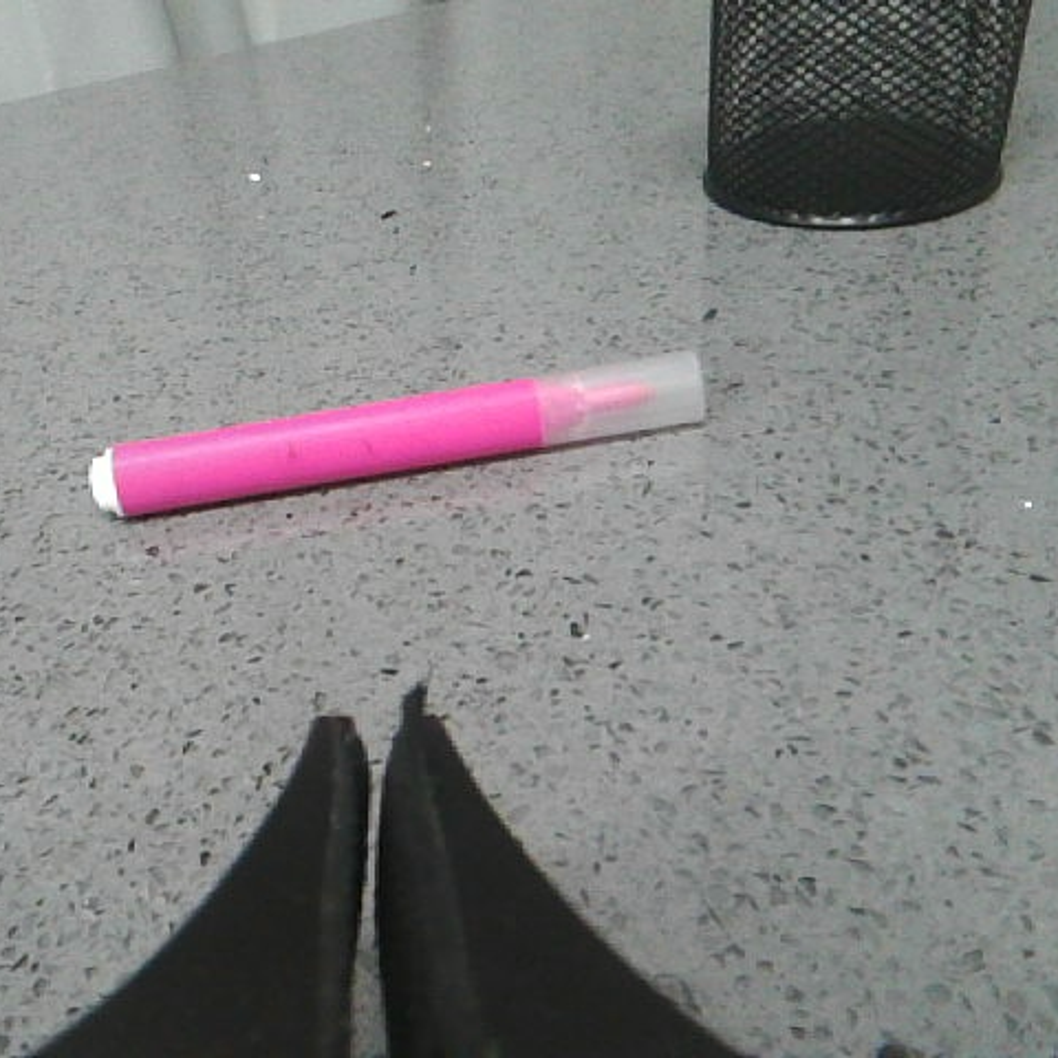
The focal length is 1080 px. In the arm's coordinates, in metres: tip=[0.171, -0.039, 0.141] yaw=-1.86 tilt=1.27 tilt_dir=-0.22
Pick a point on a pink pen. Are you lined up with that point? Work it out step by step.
Pink pen: at (375, 441)
Going straight down, the gripper lands at: (434, 988)
Offset right in the image ≈ -0.007 m
Offset up in the image ≈ 0.114 m
Image right, in the arm's axes = (cos(yaw), sin(yaw)) = (cos(-1.86), sin(-1.86)) = (-0.285, -0.958)
Image up, in the arm's axes = (-sin(yaw), cos(yaw)) = (0.958, -0.285)
Move = offset right × image right + offset up × image up = -0.007 × (-0.285, -0.958) + 0.114 × (0.958, -0.285) = (0.111, -0.026) m
Target = tip + move = (0.171, -0.039) + (0.111, -0.026) = (0.282, -0.065) m
Length of the move = √(0.111² + (-0.026)²) = 0.114 m
Lined up (within 0.02 m)? 0.114 ≥ 0.02, so no
